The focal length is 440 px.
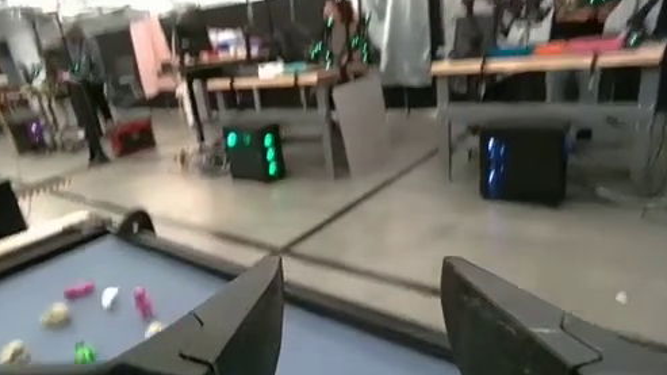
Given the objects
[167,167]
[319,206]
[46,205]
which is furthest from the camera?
[167,167]

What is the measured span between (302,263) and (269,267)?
226.8 cm

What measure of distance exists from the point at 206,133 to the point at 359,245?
2.611m

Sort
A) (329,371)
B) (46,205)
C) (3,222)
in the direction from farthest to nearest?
(46,205), (3,222), (329,371)

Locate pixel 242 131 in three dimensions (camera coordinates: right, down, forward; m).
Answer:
(-0.714, -0.433, 3.462)

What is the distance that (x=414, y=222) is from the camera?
8.822 feet

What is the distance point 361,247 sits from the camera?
243.0cm

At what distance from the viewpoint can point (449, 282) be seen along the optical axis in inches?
4.00

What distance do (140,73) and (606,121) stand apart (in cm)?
423.4

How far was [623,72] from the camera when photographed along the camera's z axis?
2709mm

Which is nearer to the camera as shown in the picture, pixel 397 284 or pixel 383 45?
pixel 397 284

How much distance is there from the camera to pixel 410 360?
0.376 metres

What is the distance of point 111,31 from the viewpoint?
4.510 m

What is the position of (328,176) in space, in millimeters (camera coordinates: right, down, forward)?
(-47, -85, 3611)

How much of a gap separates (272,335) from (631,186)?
11.365 feet

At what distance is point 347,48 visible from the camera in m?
3.471

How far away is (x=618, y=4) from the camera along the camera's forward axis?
114.36 inches

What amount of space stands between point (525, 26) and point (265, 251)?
2.379 meters

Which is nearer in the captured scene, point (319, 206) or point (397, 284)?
point (397, 284)

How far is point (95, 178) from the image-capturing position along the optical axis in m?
4.261

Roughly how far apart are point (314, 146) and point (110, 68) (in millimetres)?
2343

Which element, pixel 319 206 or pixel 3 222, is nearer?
pixel 3 222

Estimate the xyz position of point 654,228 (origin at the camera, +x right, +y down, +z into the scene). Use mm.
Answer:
(1730, 221, 2395)
